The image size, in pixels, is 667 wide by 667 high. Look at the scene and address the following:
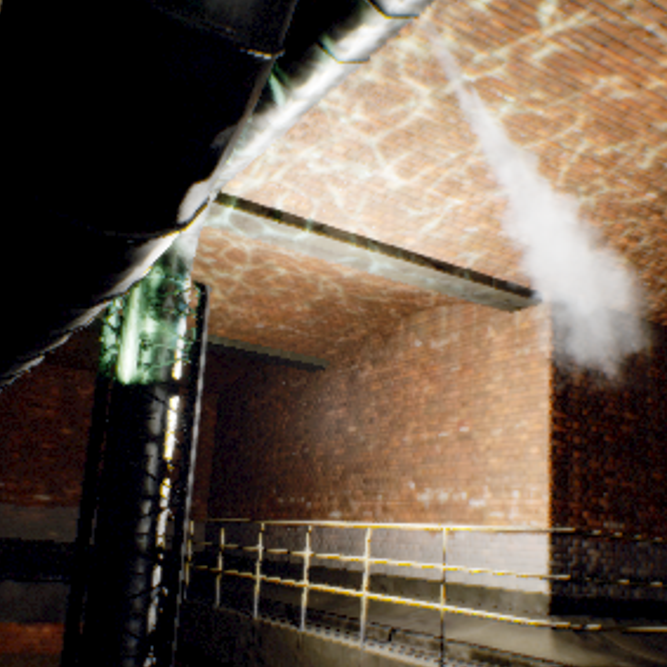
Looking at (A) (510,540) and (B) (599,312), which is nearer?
(A) (510,540)

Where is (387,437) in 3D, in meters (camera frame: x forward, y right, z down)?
(12.08, 0.83, 1.70)

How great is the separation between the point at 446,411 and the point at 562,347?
1959mm

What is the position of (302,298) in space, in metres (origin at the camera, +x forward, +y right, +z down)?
(11.75, -0.51, -0.50)

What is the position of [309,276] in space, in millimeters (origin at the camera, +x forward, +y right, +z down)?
(10812, -372, -757)

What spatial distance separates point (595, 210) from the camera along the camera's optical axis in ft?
27.7

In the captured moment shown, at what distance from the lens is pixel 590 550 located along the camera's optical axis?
31.0ft

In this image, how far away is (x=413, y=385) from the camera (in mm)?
11818

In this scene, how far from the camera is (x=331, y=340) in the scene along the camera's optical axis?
43.8 feet

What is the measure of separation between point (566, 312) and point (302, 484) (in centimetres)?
610

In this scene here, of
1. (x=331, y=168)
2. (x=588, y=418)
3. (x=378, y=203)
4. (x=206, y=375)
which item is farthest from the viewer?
(x=206, y=375)

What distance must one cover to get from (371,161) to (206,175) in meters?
5.75

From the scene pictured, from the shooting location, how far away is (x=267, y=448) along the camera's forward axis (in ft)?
50.5

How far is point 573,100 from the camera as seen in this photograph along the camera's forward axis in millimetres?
6566

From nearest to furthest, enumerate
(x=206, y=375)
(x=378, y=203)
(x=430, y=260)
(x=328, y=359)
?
(x=378, y=203)
(x=430, y=260)
(x=328, y=359)
(x=206, y=375)

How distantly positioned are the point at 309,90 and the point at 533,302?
557 cm

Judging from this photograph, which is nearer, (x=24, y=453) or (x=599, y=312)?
(x=599, y=312)

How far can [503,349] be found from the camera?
409 inches

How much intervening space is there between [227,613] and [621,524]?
5.47 m

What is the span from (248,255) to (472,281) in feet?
9.61

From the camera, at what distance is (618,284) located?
997 cm

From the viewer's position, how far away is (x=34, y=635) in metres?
12.6

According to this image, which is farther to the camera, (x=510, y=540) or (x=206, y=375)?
(x=206, y=375)
